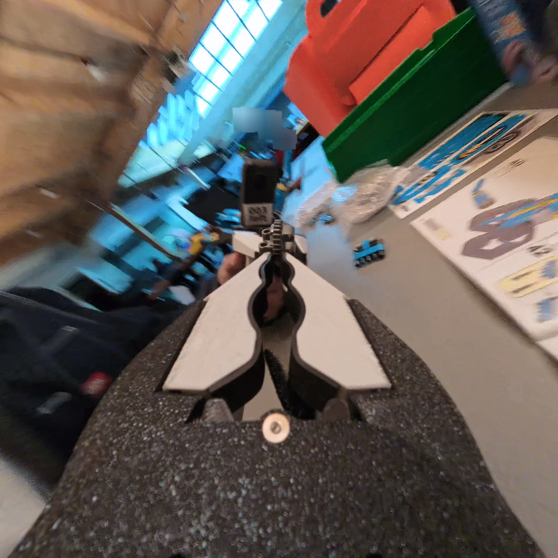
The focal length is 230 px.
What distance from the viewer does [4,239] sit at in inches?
176.02

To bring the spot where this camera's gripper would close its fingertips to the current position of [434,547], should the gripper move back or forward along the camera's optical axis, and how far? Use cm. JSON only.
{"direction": "back", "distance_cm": 11.5}

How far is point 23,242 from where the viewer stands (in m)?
4.77

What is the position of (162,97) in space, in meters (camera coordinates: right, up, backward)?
(-2.164, 3.363, -4.330)

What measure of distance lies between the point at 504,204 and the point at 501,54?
0.25 m

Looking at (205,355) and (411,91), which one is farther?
(411,91)

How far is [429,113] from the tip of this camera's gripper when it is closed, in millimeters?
404

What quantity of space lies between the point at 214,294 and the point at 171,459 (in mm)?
59

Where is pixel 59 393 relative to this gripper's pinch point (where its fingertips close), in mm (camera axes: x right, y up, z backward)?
(-249, -145, -114)

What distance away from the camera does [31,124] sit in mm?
3267

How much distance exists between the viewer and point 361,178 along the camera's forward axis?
0.36m

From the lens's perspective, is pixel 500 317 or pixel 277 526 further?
pixel 500 317

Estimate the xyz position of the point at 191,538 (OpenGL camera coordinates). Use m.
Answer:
(-0.014, -0.042, -0.038)

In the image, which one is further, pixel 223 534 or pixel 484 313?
pixel 484 313

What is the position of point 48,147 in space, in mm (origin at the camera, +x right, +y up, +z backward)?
(-3712, 2124, -3773)

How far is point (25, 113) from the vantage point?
9.332 feet

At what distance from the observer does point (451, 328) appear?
169 mm

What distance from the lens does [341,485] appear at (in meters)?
0.04

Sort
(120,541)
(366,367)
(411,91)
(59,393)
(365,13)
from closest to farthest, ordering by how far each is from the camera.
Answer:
(120,541)
(366,367)
(59,393)
(411,91)
(365,13)

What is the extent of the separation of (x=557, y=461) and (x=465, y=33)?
0.47 m

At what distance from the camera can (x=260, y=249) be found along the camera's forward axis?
0.15 metres

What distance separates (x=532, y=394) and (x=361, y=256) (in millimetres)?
197

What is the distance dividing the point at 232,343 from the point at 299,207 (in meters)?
0.58

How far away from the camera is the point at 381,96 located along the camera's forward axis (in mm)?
512

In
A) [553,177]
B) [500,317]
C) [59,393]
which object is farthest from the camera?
[59,393]

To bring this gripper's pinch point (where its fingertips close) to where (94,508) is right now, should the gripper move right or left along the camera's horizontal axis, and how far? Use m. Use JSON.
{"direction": "left", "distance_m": 0.031}

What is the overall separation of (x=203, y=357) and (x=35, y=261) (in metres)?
7.06
